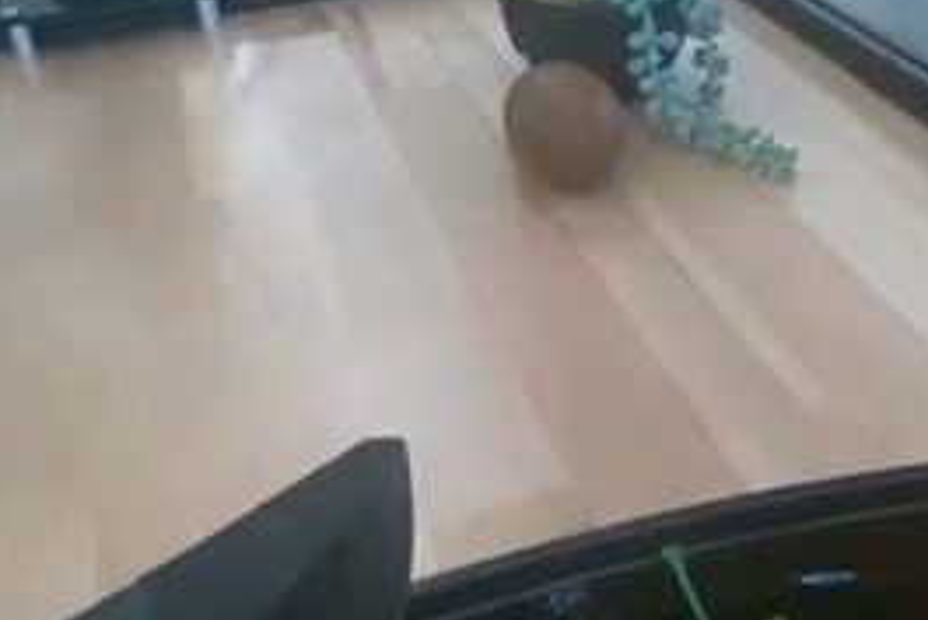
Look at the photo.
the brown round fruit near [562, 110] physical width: 5.6 centimeters
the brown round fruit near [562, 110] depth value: 48.8 centimeters
